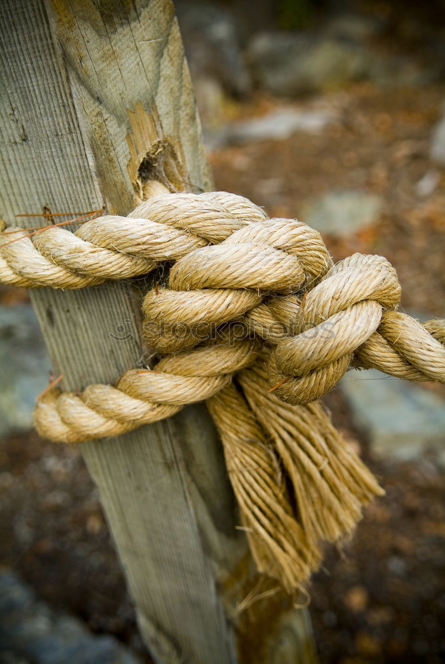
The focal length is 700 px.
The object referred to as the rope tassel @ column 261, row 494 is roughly 0.140m long.
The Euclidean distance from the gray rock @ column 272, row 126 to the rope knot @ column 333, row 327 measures 1.854m.
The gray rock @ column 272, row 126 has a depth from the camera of 2.117m.
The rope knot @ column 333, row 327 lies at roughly 0.372m from the camera.
